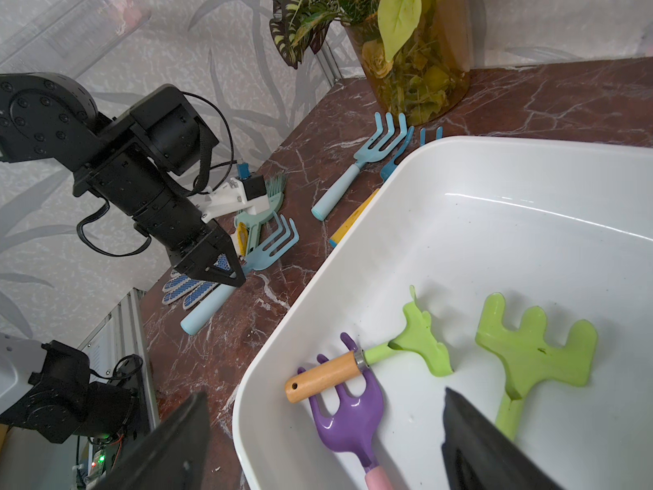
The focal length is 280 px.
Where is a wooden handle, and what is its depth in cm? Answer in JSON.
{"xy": [338, 370], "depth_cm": 26.8}
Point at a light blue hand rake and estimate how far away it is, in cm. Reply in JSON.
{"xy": [371, 153], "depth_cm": 46.5}
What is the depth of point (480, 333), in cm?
24.2
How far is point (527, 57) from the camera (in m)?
0.421
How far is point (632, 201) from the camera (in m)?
0.212
